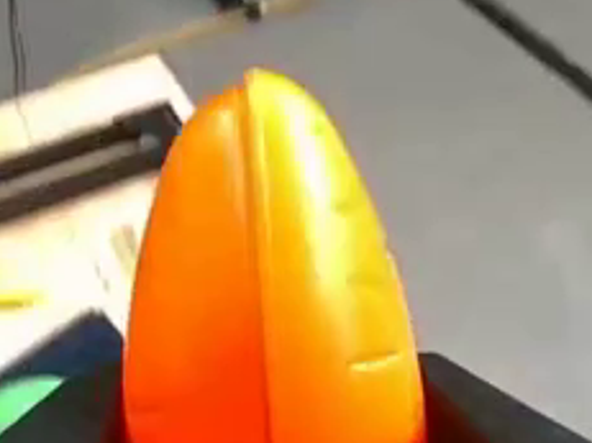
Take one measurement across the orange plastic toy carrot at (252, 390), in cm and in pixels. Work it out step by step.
Actual size: about 3.1 cm
Edge pixels: (123, 394), (418, 385)
Size in pixels = sqrt((418 - 123)^2 + (394 - 385)^2) = 295 px
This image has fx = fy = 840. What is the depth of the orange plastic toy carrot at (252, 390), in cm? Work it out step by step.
Depth = focal length * actual size / size in pixels = 840 * 3.1 / 295 = 8.8 cm
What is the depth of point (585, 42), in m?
2.330
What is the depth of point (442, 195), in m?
1.951
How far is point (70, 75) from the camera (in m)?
2.450
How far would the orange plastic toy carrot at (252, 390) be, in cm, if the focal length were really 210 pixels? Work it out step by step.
Depth = focal length * actual size / size in pixels = 210 * 3.1 / 295 = 2.2 cm
